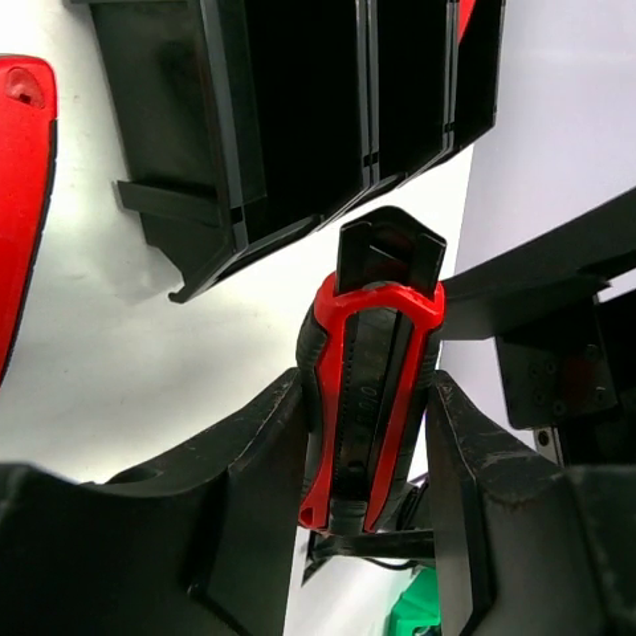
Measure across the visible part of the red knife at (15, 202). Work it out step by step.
True size ≈ 11.2 cm
Endpoints: (15, 54), (15, 339)
Apparent size = 339 − 54 = 285 px
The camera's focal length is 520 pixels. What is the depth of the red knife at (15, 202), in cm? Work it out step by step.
Depth = focal length × true size / apparent size = 520 × 11.2 / 285 = 20.4 cm
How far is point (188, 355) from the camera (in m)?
0.330
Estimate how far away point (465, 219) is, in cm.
78.8
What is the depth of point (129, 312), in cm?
28.3
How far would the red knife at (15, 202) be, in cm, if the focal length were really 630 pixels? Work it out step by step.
Depth = focal length × true size / apparent size = 630 × 11.2 / 285 = 24.8 cm
